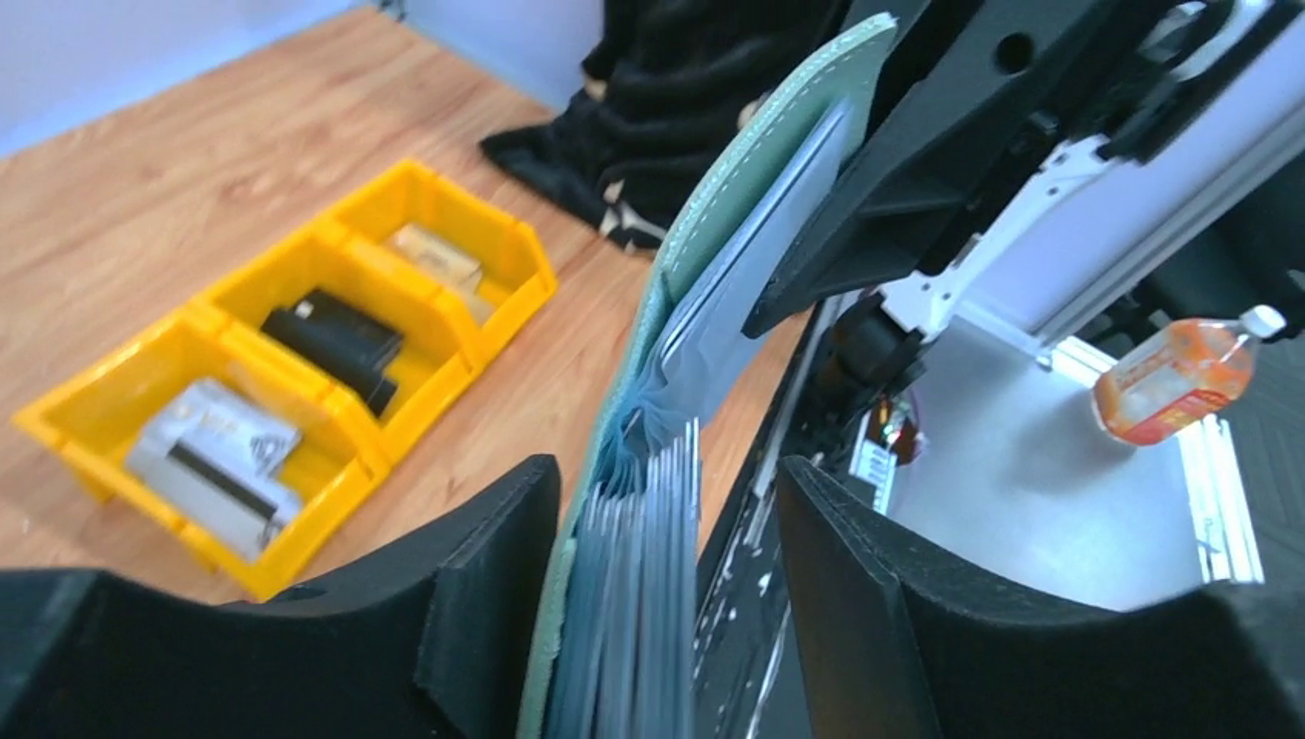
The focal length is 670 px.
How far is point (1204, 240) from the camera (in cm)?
205.6
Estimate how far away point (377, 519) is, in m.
0.498
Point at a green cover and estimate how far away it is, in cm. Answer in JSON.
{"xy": [836, 76], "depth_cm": 10.6}
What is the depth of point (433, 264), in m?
0.635
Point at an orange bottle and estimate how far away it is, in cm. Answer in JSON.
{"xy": [1184, 373], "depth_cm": 73.4}
